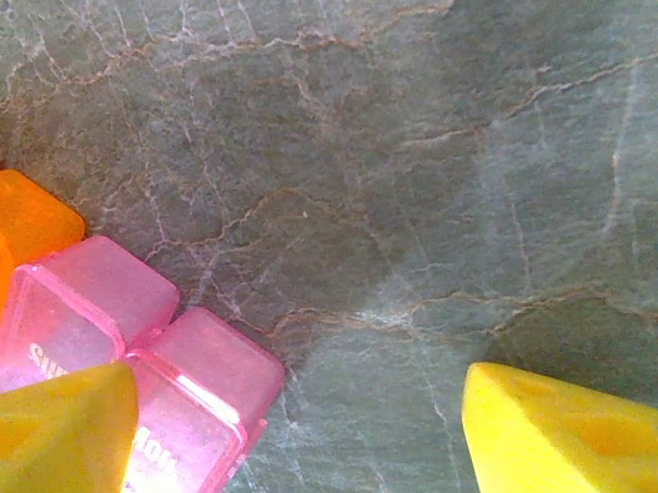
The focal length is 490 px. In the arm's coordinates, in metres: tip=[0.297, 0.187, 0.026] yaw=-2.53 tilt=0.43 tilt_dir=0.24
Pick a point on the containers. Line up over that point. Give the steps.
Containers: at (81, 292)
Spot straight below the gripper: (321, 355)
Gap right in the picture ~ -0.042 m
Gap up in the picture ~ 0.017 m
Picture right, in the arm's axes = (cos(yaw), sin(yaw)) = (cos(-2.53), sin(-2.53)) = (-0.819, -0.574)
Picture up, in the arm's axes = (-sin(yaw), cos(yaw)) = (0.574, -0.819)
Move = gap right * picture right + gap up * picture up = -0.042 * (-0.819, -0.574) + 0.017 * (0.574, -0.819) = (0.044, 0.010) m
Target = tip + move = (0.297, 0.187) + (0.044, 0.010) = (0.341, 0.197) m
Length of the move = sqrt(0.044**2 + 0.010**2) = 0.045 m
Lined up already (within 0.02 m)? 0.045 >= 0.02, so no
